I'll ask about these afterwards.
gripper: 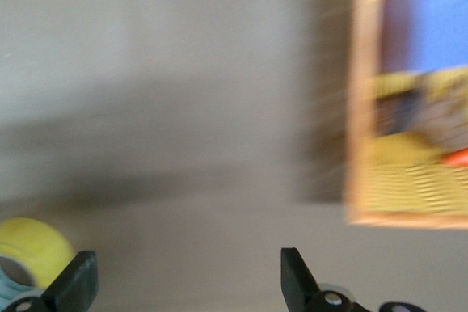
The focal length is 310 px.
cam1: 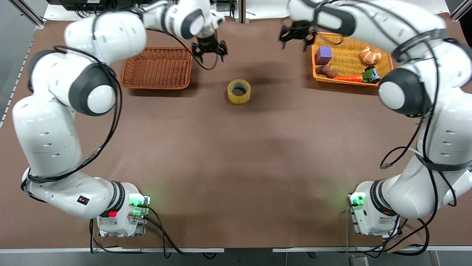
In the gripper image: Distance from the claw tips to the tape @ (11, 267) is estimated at 10.9 inches.
